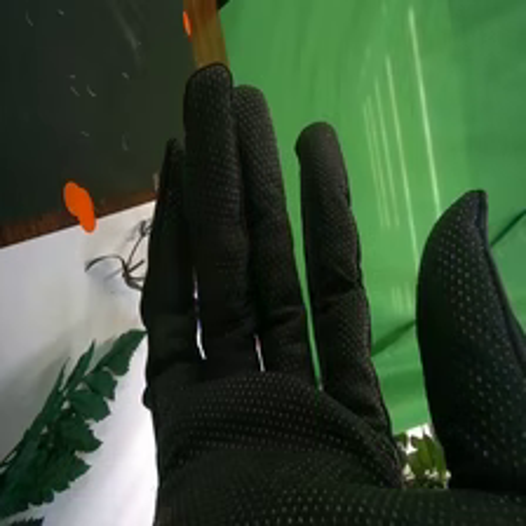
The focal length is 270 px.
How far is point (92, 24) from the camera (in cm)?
21.1
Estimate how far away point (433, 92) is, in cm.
112.0
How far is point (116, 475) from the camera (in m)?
0.171
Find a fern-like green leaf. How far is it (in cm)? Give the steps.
Position in the image: (73, 423)
Opposite edges: (43, 407), (100, 444)
Span in pixels = √((100 − 43)² + (444 − 407)²) = 68 px
Physical span ≈ 3.5 cm
Distance = focal length × physical span / span in pixels = 270 × 3.5 / 68 = 13.9 cm
